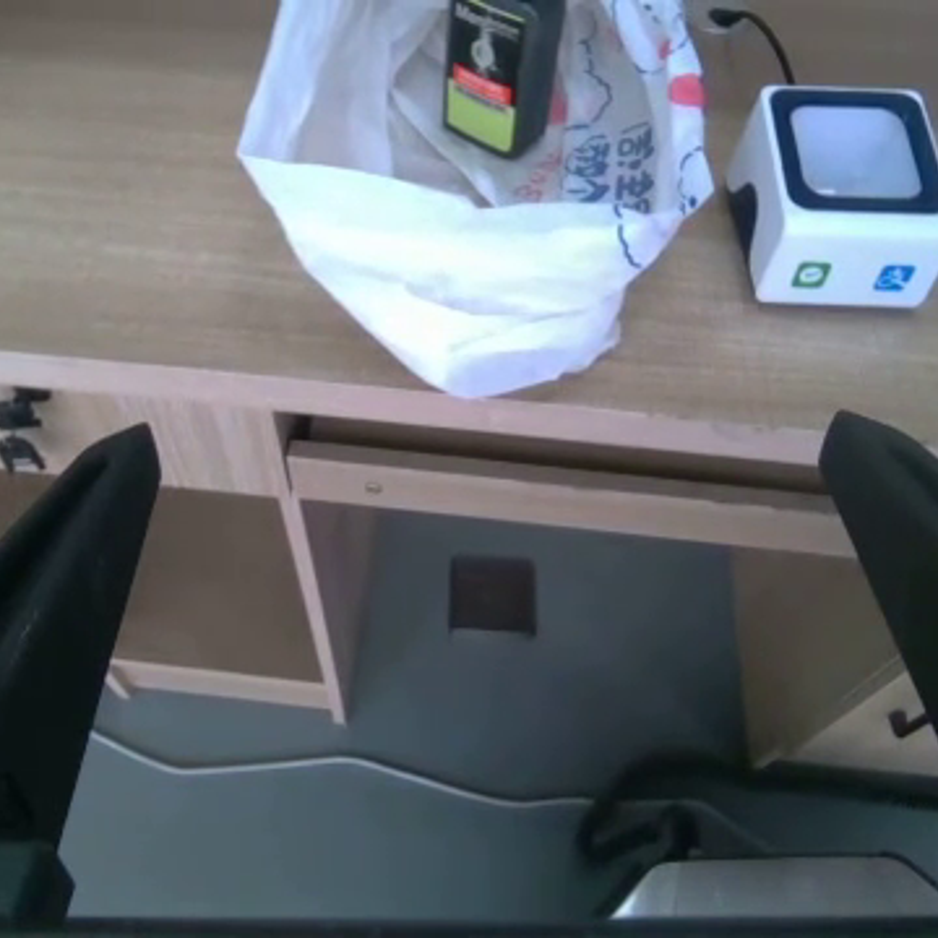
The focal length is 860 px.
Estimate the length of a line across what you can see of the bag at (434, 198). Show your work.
Physical size ≈ 22.7 cm
Endpoints: (267, 198), (704, 198)
Size in pixels = 704 - 267 = 437 px
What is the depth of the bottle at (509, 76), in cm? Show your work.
Physical size ≈ 6.5 cm
Endpoints: (448, 71), (554, 81)
Size in pixels = √((554 - 448)² + (81 - 71)²) = 106 px
Depth = focal length · physical size / size in pixels = 860 · 6.5 / 106 = 52.7 cm
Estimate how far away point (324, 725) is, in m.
1.076
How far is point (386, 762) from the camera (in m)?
1.051
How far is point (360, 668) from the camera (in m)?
1.114
